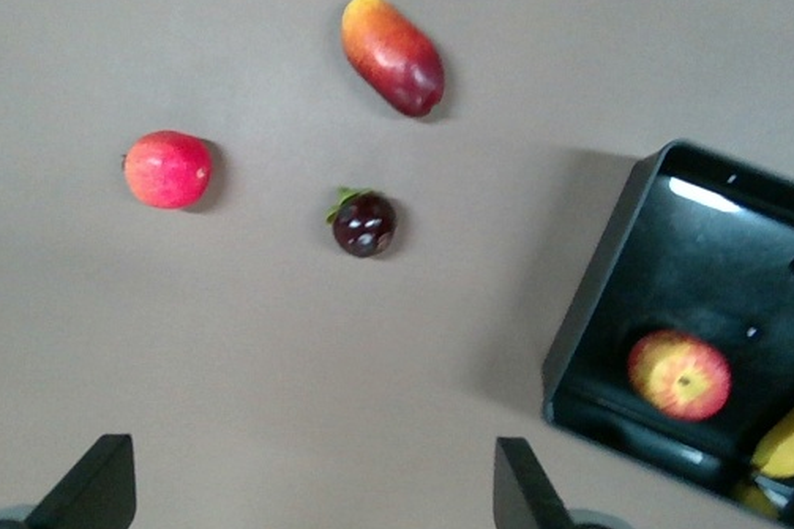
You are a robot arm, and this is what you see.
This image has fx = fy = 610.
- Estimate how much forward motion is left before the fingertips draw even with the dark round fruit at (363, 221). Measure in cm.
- 38.6 cm
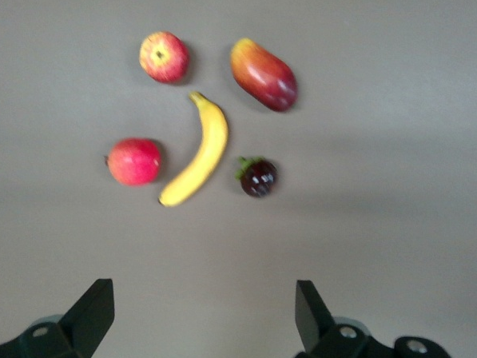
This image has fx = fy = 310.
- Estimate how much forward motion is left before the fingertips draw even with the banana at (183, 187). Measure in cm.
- 33.5 cm
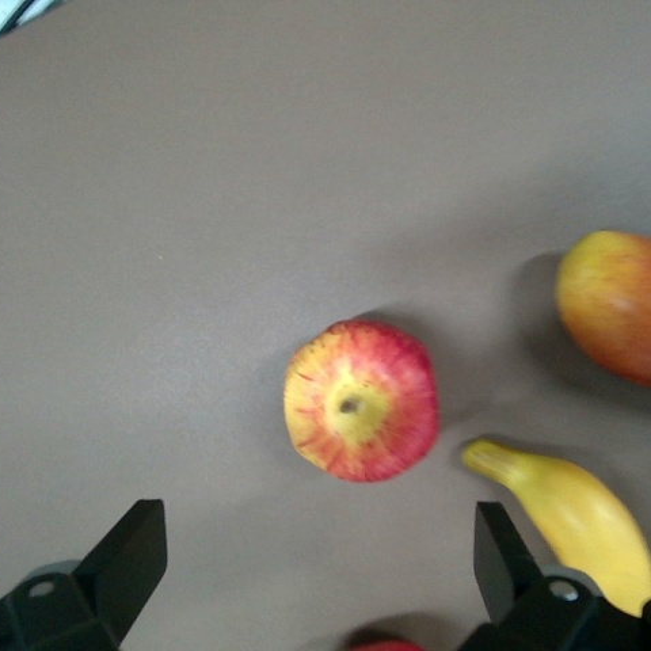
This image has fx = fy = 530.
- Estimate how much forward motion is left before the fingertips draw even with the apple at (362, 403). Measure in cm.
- 5.2 cm
